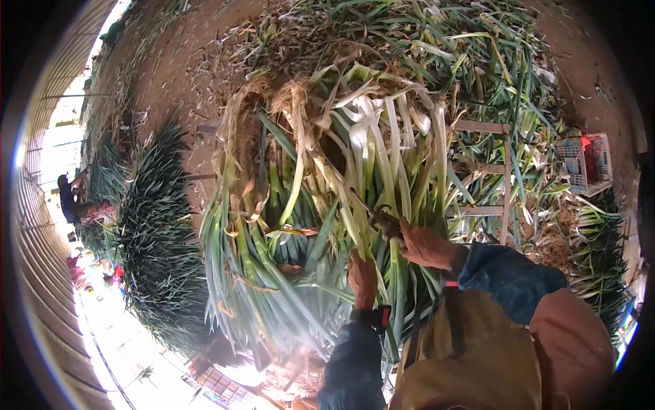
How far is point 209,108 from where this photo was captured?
123.4cm

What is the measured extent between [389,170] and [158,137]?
215.7cm

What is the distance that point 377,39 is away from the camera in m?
0.734

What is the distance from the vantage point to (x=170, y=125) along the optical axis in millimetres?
1345

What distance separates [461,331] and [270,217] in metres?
0.582

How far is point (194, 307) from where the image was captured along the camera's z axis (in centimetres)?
129.0

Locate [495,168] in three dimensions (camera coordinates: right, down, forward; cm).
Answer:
(63.3, -16.6, 64.4)

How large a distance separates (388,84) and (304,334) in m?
0.894

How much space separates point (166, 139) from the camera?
4.527 feet

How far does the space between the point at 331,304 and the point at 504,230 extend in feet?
2.519

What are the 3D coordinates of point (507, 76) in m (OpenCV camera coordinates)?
(0.879, -0.686, 0.622)

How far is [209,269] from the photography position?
0.535m

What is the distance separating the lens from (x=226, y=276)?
1.924 ft

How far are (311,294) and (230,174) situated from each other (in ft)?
1.501

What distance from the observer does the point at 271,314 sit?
601 millimetres

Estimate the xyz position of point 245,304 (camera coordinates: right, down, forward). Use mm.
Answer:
(-285, 296, 572)

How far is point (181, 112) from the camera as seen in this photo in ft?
4.293

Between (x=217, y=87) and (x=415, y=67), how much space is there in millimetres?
1364
